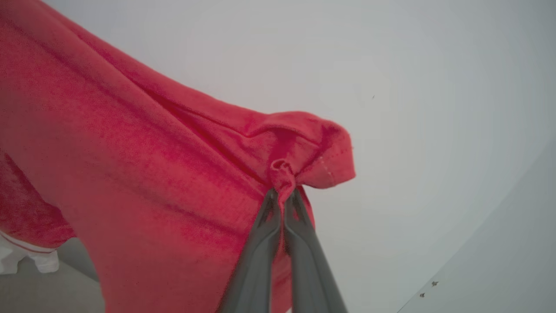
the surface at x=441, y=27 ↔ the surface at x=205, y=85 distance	37 cm
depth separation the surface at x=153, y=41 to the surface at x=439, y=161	6 cm
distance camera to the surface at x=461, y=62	34 cm
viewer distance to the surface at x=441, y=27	33 cm
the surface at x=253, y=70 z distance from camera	31 cm
